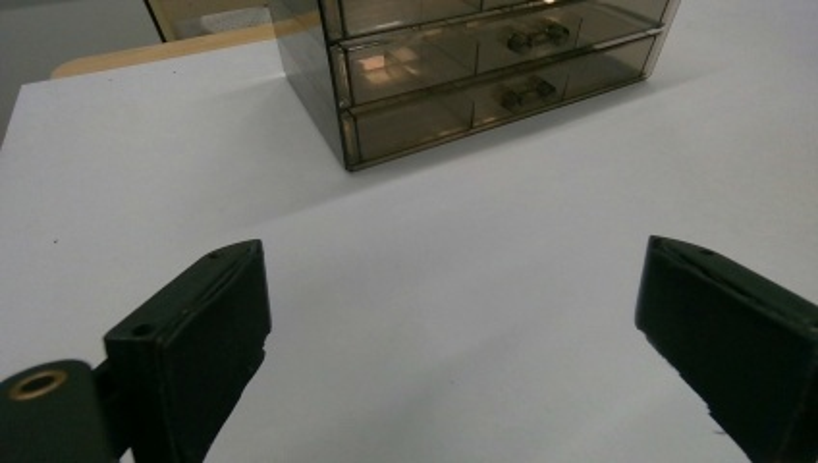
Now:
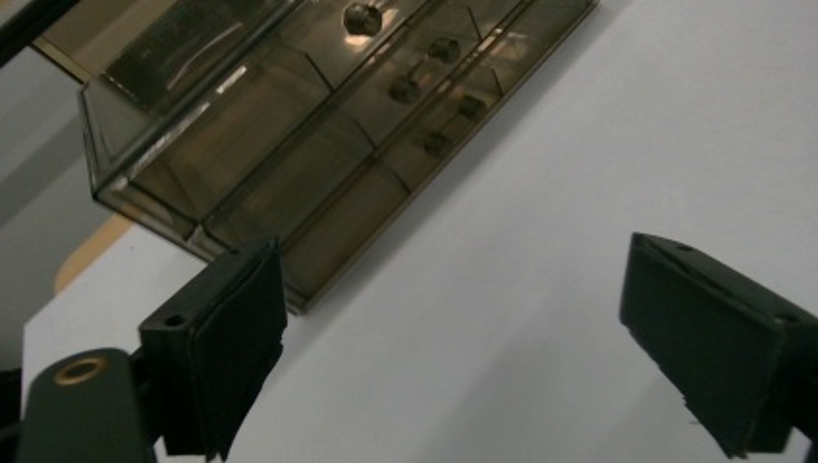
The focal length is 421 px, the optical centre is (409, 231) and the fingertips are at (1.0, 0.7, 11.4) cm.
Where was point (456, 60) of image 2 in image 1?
[560, 48]
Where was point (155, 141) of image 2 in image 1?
out of view
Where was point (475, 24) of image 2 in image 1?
[578, 32]
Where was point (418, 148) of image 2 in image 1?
[494, 99]
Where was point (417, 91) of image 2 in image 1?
[528, 51]
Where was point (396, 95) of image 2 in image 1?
[512, 44]
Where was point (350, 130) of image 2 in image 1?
[471, 46]
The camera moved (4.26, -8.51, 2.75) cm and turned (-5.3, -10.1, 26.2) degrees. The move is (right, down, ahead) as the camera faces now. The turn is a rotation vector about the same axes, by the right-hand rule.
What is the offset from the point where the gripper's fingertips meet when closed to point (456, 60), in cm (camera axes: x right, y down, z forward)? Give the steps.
Match in image 1: (560, 48)
Lens distortion: small
Corrected for the turn = (560, 48) rotated by (5.3, 10.1, -26.2) degrees = (537, -86)
Shift in y = -86 - 60 = -146 px
Pixels from centre = -86 - 231 = -317 px
Depth = (focal length × move down - pixels from centre × move ahead) / shift = (421 × (-8.51) - (-317) × 2.75) / (-146) = (-3582.71 - (-871.75)) / (-146) = -2710.96 / (-146) = 18.6 cm
Right of the camera = (x - centre x) × depth / focal length = (456 - 409) × 18.6 / 421 = 2.1 cm
Down from the camera = (y - centre y) × depth / focal length = (60 - 231) × 18.6 / 421 = -7.6 cm
From the fingertips = (right, down, depth) - fingertips = (2.1, -7.6, 18.6) - (1.0, 0.7, 11.4) = (1.1, -8.3, 7.2) cm
Between the fingers? no
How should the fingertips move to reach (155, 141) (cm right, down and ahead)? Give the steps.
Match in image 1: out of view, so can't triangulate
Depth by eye ≈ 13.3 cm
Right of the camera = (x - centre x) × depth / focal length = (155 - 409) × 13.3 / 421 = -8.0 cm
Down from the camera = (y - centre y) × depth / focal length = (141 - 231) × 13.3 / 421 = -2.8 cm
From the fingertips = (right, down, depth) - fingertips = (-8.0, -2.8, 13.3) - (1.0, 0.7, 11.4) = (-9.0, -3.5, 1.9) cm
Between the fingers? no
